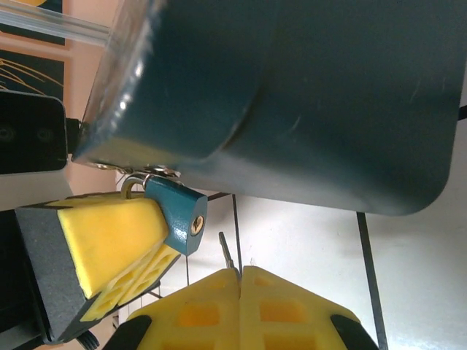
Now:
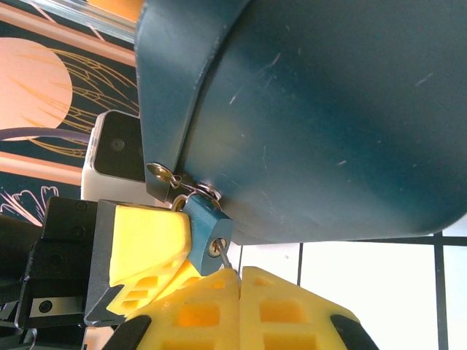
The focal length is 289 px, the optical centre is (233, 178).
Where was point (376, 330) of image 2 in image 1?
[310, 260]
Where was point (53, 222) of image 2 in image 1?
out of view
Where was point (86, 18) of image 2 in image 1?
out of view
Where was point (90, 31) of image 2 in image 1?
out of view
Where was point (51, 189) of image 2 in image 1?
out of view
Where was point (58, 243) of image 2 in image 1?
out of view
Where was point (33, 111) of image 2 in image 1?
out of view
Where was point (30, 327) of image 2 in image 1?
out of view
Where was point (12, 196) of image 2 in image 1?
out of view
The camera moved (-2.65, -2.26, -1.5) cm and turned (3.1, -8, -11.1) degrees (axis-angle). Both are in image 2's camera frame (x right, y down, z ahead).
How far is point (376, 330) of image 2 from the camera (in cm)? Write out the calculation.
Same point in image 1: (310, 260)
Lens distortion: small
Without the rotation = (310, 260) rotated by (-3.1, 8, 11.1) degrees = (337, 300)
Parallax in x = 337 − 376 = -39 px
Pixels from centre = 337 − 233 = 104 px
Depth = (focal length × move right − pixels from centre × move ahead) / parallax = (289 × (-2.65) − 104 × (-1.5)) / (-39) = (-765.85 − (-156)) / (-39) = -609.85 / (-39) = 15.6 cm
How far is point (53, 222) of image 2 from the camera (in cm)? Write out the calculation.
Same point in image 1: out of view, so can't triangulate
Estimated depth ≈ 15.4 cm
